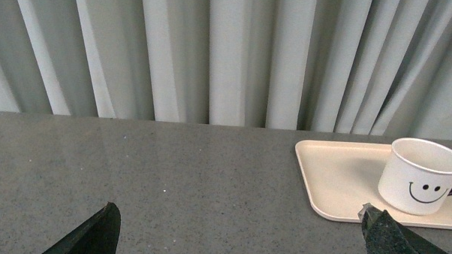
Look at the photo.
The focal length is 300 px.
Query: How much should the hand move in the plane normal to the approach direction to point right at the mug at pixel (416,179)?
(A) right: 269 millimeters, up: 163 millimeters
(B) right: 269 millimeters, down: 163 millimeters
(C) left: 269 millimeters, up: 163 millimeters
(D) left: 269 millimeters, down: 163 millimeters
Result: B
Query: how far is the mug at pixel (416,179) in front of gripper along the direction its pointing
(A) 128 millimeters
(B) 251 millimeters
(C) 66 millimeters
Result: B
